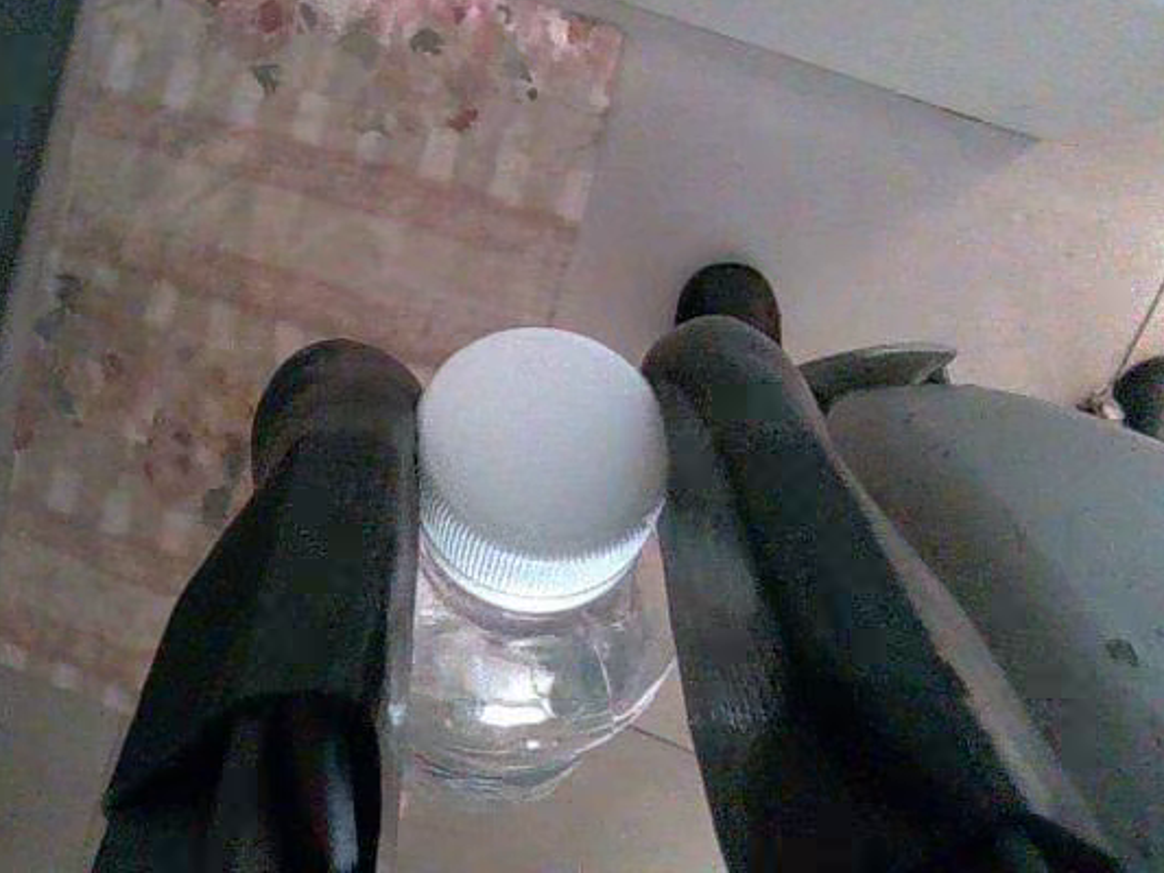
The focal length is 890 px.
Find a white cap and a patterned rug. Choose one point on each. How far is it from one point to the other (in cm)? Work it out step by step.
White cap: at (542, 441), depth: about 9.3 cm
Patterned rug: at (324, 147), depth: about 66.9 cm
Offset across the image: about 20.1 cm
Depth offset = 66.9 - 9.3 = 57.6 cm
Distance = sqrt(offset across the image^2 + depth offset^2) = sqrt(20.1^2 + 57.6^2) = 61.0 cm
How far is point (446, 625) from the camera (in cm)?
10.4
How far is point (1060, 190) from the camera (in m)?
0.586
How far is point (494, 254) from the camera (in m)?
0.659
